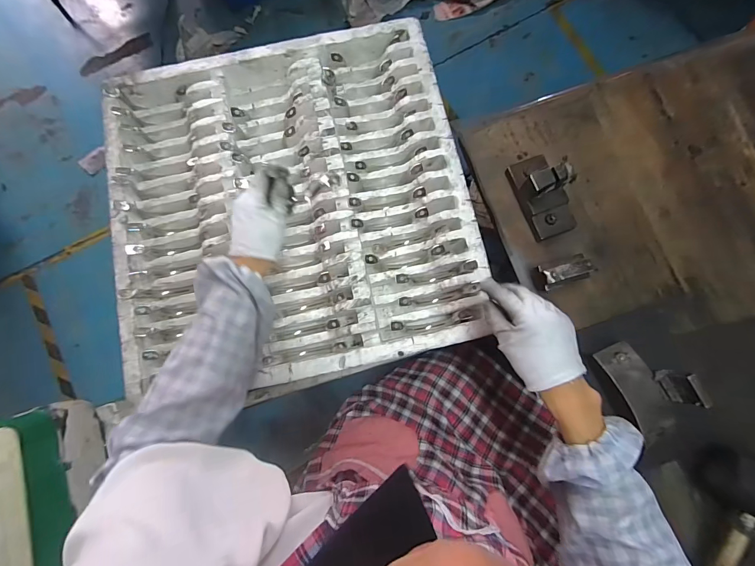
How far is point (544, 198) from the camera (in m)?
0.516
